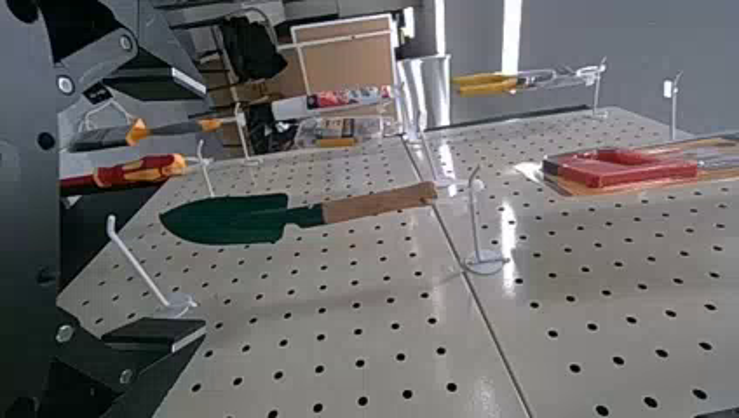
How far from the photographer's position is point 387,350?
27.2 centimetres

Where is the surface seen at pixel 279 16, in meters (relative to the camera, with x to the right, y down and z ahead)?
(-1.248, -2.492, 4.908)

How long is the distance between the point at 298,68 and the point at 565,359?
3.536 m

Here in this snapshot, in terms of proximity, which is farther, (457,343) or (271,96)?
(271,96)

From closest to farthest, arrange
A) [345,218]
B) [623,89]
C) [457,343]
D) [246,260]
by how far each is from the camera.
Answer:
[457,343] → [345,218] → [246,260] → [623,89]

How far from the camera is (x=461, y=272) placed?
33.8cm

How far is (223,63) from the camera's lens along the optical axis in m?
2.948

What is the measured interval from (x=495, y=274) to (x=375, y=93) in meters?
0.364

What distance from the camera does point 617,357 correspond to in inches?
9.64

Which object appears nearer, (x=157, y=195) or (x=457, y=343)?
(x=457, y=343)

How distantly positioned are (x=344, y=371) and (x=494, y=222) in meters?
0.224

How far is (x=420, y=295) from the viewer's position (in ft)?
1.045

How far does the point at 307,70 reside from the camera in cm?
340.2

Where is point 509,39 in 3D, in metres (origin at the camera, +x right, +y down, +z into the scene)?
(1.023, -1.283, 2.867)

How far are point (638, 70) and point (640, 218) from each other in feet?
5.575

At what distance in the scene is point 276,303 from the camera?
32.8 centimetres

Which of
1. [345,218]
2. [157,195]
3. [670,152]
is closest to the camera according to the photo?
[345,218]

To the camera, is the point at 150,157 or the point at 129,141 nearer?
the point at 150,157

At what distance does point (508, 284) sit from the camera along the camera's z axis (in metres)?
0.317

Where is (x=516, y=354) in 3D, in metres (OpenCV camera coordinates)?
(0.096, 0.101, 0.257)

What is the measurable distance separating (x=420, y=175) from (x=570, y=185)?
23.7 cm

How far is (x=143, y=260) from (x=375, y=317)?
0.283 m

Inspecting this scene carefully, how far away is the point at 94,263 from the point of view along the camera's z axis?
1.384 feet
